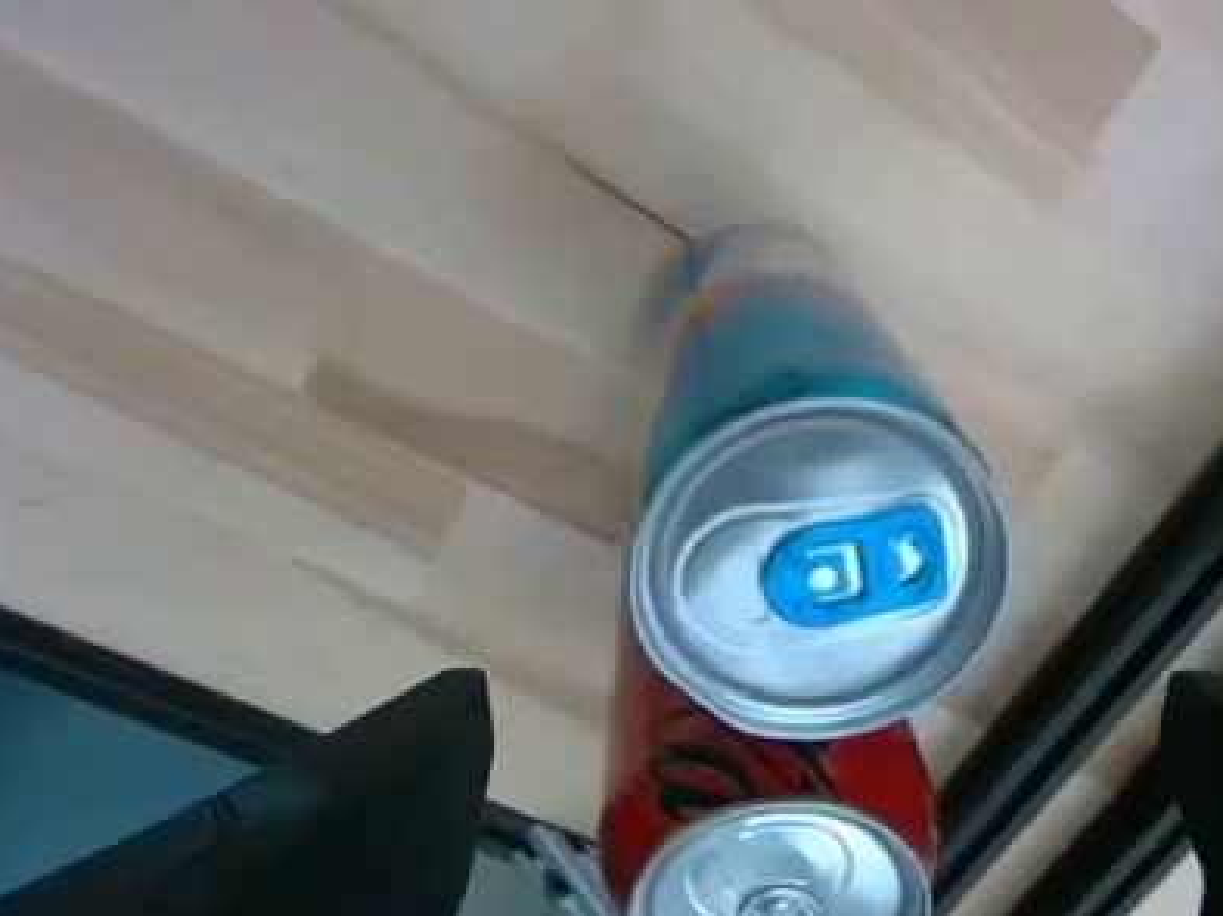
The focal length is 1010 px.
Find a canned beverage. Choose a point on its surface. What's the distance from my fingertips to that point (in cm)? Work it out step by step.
Where the fingertips would meet: at (855, 723), depth ≈ 10.9 cm
Canned beverage: at (821, 516), depth ≈ 13.4 cm
Forward = object depth - fingertip depth = 13.4 - 10.9 = 2.5 cm
Right of the fingertips ≈ -0.2 cm
Down from the fingertips ≈ -2.3 cm
Total distance = sqrt(forward^2 + right^2 + down^2) = sqrt(2.5^2 + (-0.2)^2 + (-2.3)^2) = 3.4 cm
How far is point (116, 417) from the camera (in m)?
0.255
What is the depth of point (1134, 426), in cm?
27.7
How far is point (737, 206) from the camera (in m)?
0.243
